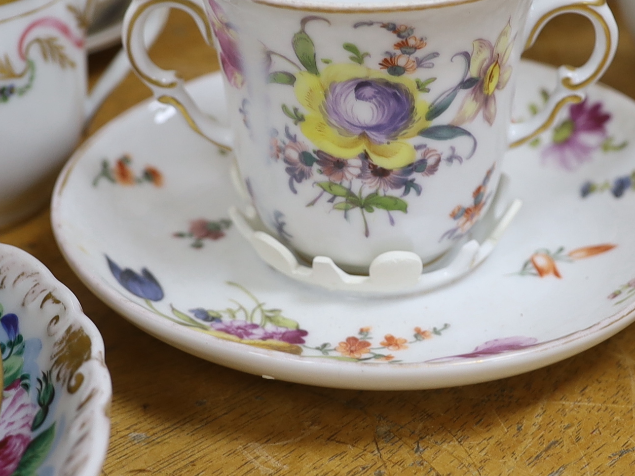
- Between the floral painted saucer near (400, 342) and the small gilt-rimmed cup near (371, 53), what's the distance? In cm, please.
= 5.8
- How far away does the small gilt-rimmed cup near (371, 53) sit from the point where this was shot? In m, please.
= 0.288
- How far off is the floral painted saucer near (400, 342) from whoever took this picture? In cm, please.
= 30.2
